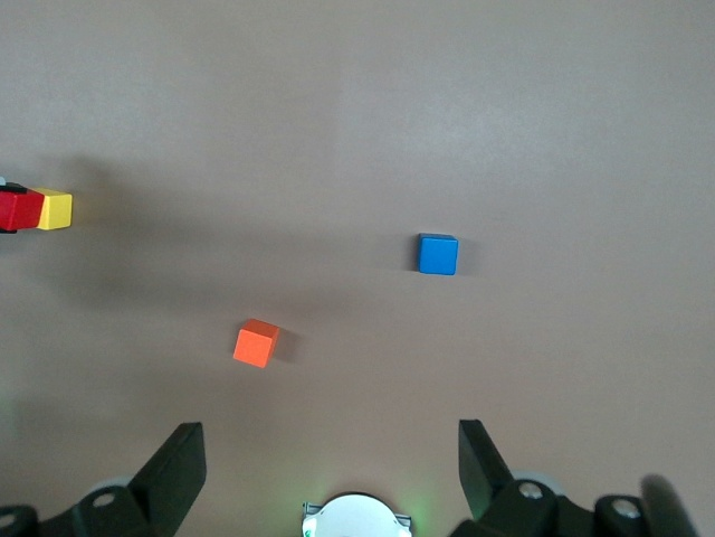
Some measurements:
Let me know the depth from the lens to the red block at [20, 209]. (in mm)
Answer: 559
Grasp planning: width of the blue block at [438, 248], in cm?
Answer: 5.1
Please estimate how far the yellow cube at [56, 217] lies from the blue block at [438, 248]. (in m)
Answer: 0.551
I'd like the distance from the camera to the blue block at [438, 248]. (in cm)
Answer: 58.7
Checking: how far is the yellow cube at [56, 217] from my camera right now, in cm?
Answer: 62.3
